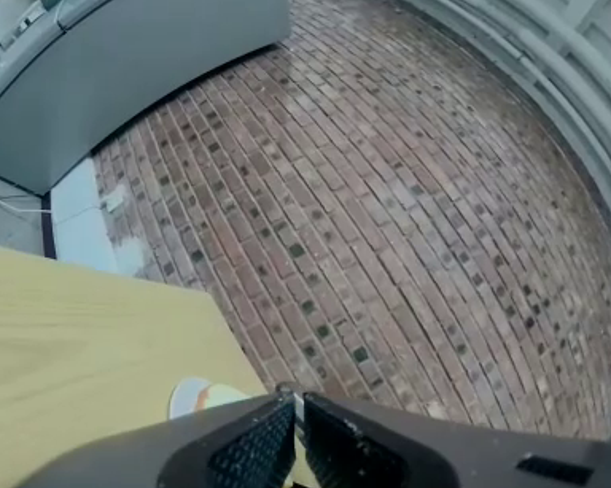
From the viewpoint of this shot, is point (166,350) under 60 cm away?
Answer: Yes
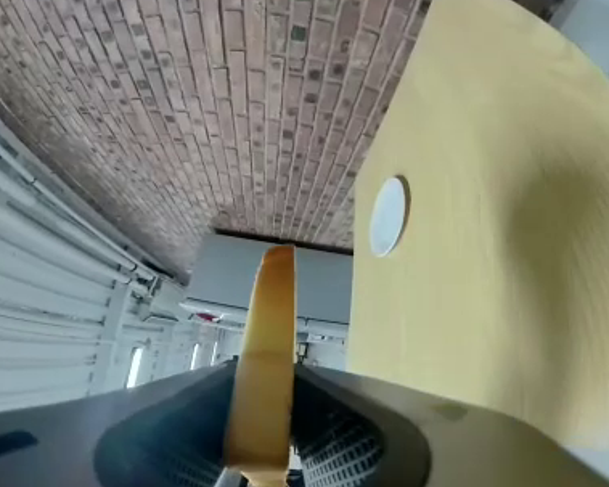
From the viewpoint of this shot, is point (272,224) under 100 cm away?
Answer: No
